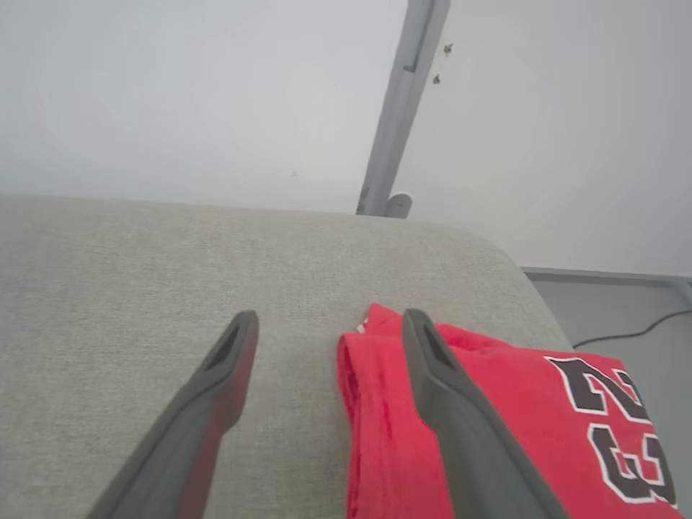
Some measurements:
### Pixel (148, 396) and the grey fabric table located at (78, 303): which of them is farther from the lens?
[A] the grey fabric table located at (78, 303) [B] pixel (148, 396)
A

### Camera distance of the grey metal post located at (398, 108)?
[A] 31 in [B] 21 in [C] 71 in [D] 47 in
B

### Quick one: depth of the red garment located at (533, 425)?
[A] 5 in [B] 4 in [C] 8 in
C

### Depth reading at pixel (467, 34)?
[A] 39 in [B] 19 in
B

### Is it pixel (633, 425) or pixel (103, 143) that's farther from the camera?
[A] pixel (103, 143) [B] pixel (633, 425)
A

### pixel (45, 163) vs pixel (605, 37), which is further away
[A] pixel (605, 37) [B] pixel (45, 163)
A

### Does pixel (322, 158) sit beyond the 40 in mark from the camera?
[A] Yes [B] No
B

